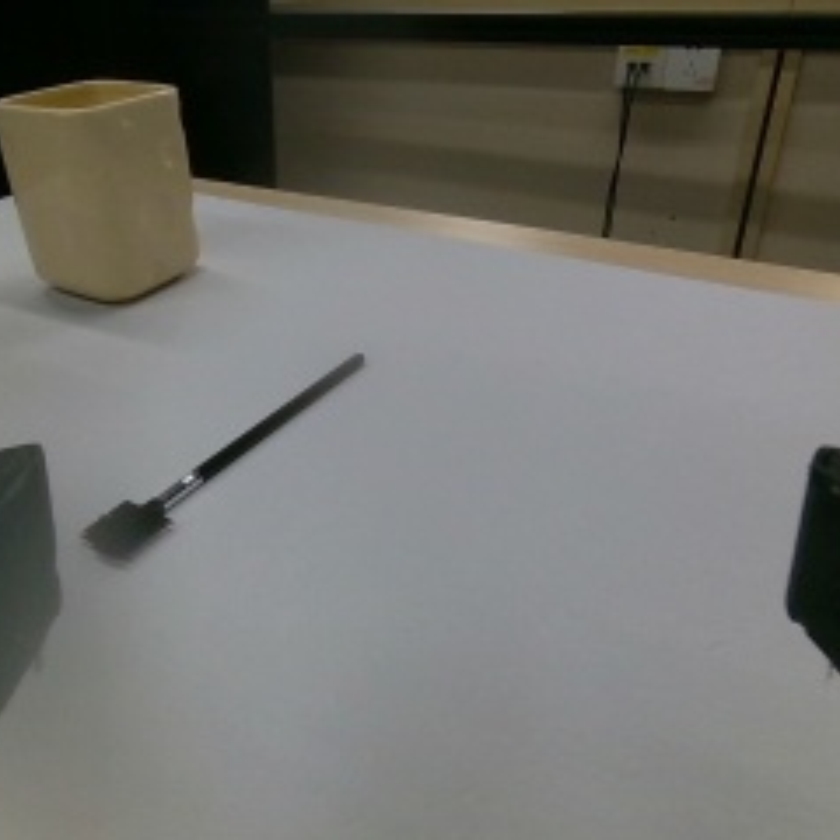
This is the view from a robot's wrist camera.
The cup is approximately 0.10 metres in width.
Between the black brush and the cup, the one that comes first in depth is the black brush.
